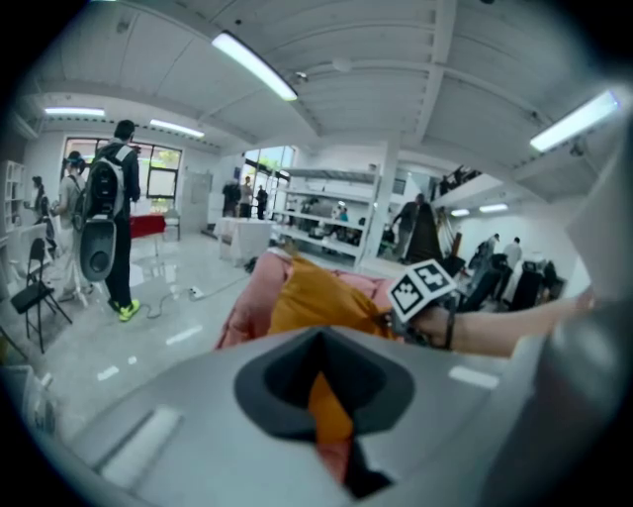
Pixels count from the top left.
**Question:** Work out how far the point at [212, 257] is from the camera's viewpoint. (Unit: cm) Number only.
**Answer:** 243

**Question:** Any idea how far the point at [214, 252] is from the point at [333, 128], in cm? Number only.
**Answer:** 345

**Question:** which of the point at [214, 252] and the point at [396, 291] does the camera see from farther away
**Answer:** point at [214, 252]

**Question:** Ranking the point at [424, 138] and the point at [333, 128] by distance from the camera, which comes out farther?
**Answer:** point at [333, 128]

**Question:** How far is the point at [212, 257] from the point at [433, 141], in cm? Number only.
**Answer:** 445

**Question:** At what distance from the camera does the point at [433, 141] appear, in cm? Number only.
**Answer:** 180

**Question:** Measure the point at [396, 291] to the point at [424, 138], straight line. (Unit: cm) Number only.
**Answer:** 311

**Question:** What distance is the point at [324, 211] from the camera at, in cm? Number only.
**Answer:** 246

